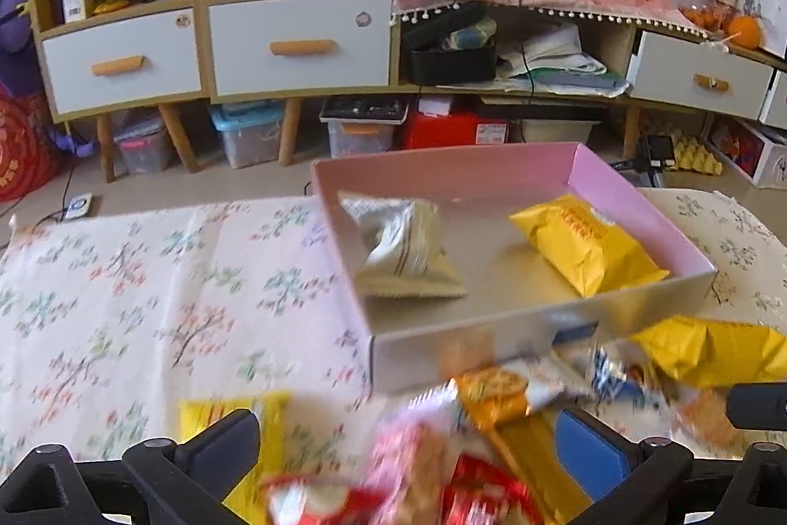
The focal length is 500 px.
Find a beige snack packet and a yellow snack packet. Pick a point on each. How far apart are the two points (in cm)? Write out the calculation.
Beige snack packet: pixel (405, 251), depth ~ 30.6 cm
Yellow snack packet: pixel (589, 244), depth ~ 31.9 cm
Difference in the image plane ~ 12.3 cm
Depth difference = 31.9 - 30.6 = 1.3 cm
Straight-line distance = sqrt(difference in the image plane**2 + depth difference**2) = sqrt(12.3**2 + 1.3**2) = 12.4 cm
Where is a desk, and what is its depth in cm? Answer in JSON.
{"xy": [107, 314], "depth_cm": 31.1}
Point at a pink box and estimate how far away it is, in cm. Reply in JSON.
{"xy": [636, 207], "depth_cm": 38.3}
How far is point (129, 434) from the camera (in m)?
0.245
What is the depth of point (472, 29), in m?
0.899
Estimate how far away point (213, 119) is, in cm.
102.2
